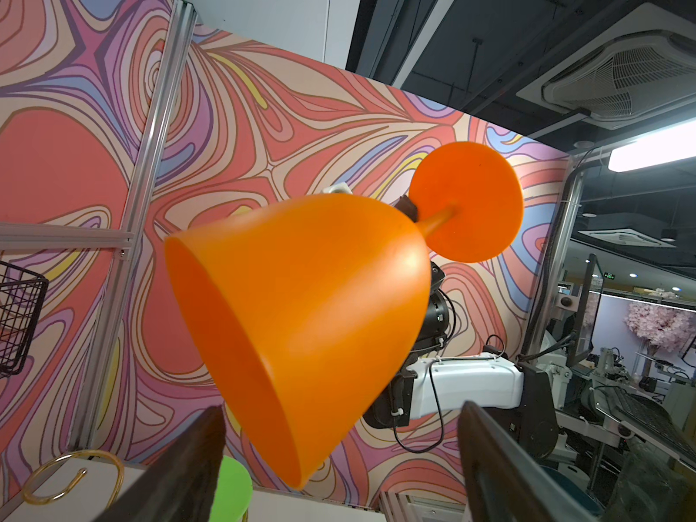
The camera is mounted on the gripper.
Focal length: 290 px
The additional distance from the camera to the spot at column 232, row 57, beyond the spot at column 236, row 483, is 425 millimeters.
Out of the spot at column 474, row 415 and the spot at column 329, row 102, the one further from the camera is the spot at column 329, row 102.
For the spot at column 535, row 274 versus the spot at column 32, row 464, closer to the camera is the spot at column 32, row 464.
The estimated distance from the spot at column 32, row 464 to the spot at column 257, row 165 is 719 millimeters.
The distance from the camera to the spot at column 257, row 165 is 675 millimeters.
